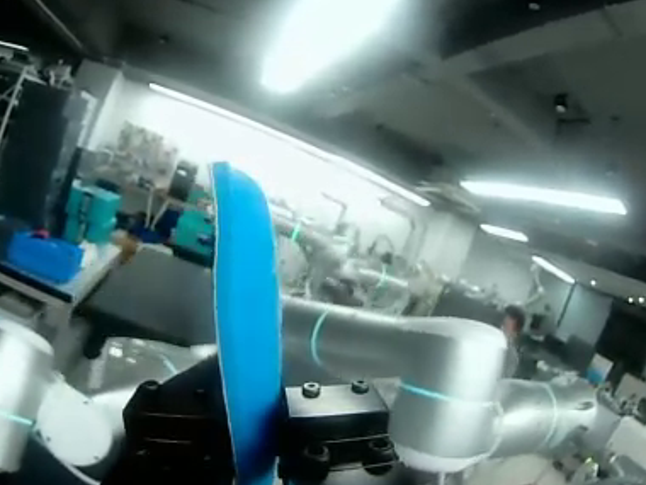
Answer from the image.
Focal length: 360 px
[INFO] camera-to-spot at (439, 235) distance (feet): 19.8
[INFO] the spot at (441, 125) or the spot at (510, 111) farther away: spot at (441, 125)
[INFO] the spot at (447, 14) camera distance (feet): 7.8
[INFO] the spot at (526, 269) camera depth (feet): 18.5
